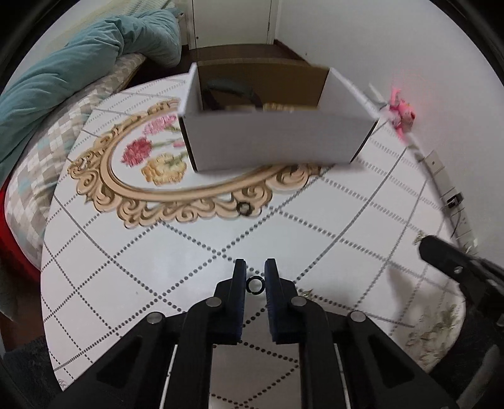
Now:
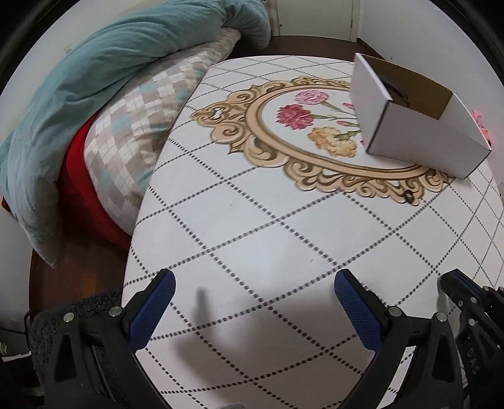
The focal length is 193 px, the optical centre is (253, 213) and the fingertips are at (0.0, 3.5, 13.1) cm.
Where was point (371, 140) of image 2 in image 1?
[192, 158]
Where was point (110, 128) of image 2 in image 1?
[17, 191]
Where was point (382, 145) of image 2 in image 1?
[206, 160]
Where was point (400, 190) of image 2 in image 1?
[233, 203]
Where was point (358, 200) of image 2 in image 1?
[177, 228]
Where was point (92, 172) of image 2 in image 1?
[12, 231]
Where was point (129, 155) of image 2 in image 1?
[31, 214]
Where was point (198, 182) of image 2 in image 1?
[67, 233]
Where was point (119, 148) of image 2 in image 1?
[24, 208]
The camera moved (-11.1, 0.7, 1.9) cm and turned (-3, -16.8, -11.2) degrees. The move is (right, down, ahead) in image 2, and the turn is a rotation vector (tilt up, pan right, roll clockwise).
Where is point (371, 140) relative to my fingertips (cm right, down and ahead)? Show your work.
Same point in image 1: (192, 158)
Lens distortion: too large to triangulate
Depth by eye ≈ 15.5 cm
Right of the camera ≈ 11.6 cm
Down from the camera ≈ -7.2 cm
From the fingertips = (right, down, depth) - fingertips = (11.6, -7.2, 15.5) - (0.0, 3.5, 13.1) = (11.6, -10.7, 2.4) cm
Would the fingertips close on that exact spot? no
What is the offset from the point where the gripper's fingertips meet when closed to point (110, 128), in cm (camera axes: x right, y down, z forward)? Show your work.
Same point in image 1: (17, 191)
Lens distortion: too large to triangulate
Depth by eye ≈ 20.2 cm
Right of the camera ≈ -20.7 cm
Down from the camera ≈ -12.3 cm
From the fingertips = (right, down, depth) - fingertips = (-20.7, -12.3, 20.2) - (0.0, 3.5, 13.1) = (-20.7, -15.8, 7.1) cm
Would the fingertips close on that exact spot? no
